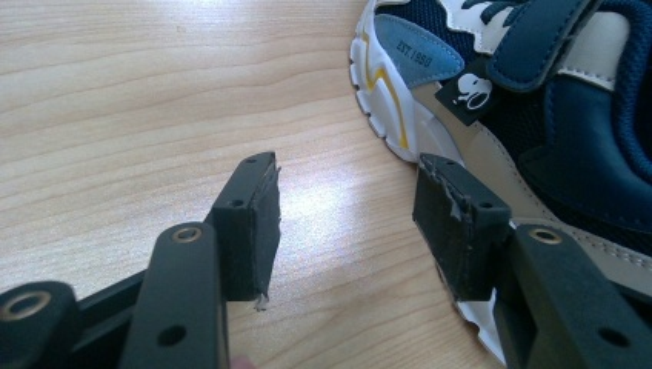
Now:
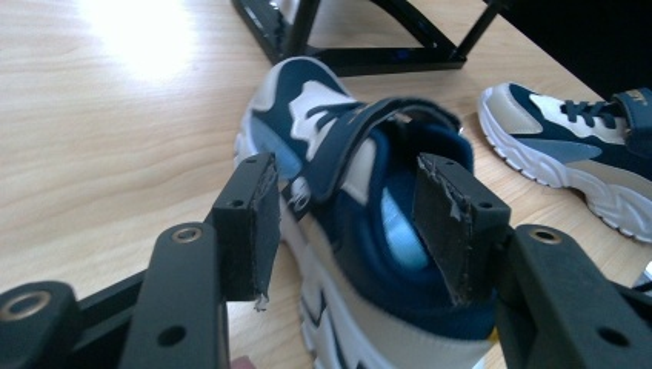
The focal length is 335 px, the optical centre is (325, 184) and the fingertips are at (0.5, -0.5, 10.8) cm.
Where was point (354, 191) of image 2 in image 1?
[585, 76]
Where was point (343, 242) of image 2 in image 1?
[553, 146]
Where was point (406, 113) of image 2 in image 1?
out of view
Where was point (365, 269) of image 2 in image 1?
[588, 179]
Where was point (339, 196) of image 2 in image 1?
[548, 86]
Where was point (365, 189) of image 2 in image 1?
[609, 73]
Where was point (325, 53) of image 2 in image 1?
out of view
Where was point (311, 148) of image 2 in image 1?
[478, 40]
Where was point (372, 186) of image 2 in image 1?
[628, 67]
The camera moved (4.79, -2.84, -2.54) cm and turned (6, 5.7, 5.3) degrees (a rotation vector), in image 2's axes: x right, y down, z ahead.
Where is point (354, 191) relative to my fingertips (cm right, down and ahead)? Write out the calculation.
In image 1: (585, 76)
Lens distortion: small
With the camera's turn undone = (585, 76) rotated by (-6, -5.7, -5.3) degrees = (521, 100)
Shift in x = 521 − 354 = 167 px
Pixels from centre = 521 − 325 = 196 px
Depth = (focal length × move right − pixels from centre × move ahead) / shift = (335 × 4.79 − 196 × (-2.54)) / 167 = (1604.65 − (-497.84)) / 167 = 2102.49 / 167 = 12.6 cm
Right of the camera = (x − centre x) × depth / focal length = (354 − 325) × 12.6 / 335 = 1.1 cm
Down from the camera = (y − centre y) × depth / focal length = (191 − 184) × 12.6 / 335 = 0.3 cm
From the fingertips = (right, down, depth) − fingertips = (1.1, 0.3, 12.6) − (0.5, -0.5, 10.8) = (0.6, 0.8, 1.8) cm
Between the fingers? no
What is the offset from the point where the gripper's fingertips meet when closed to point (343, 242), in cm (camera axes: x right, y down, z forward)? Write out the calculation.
In image 1: (553, 146)
Lens distortion: small
With the camera's turn undone = (553, 146) rotated by (-6, -5.7, -5.3) degrees = (503, 164)
Shift in x = 503 − 343 = 160 px
Pixels from centre = 503 − 325 = 178 px
Depth = (focal length × move right − pixels from centre × move ahead) / shift = (335 × 4.79 − 178 × (-2.54)) / 160 = (1604.65 − (-452.12)) / 160 = 2056.77 / 160 = 12.9 cm
Right of the camera = (x − centre x) × depth / focal length = (343 − 325) × 12.9 / 335 = 0.7 cm
Down from the camera = (y − centre y) × depth / focal length = (242 − 184) × 12.9 / 335 = 2.2 cm
From the fingertips = (right, down, depth) − fingertips = (0.7, 2.2, 12.9) − (0.5, -0.5, 10.8) = (0.2, 2.7, 2.1) cm
Between the fingers? no
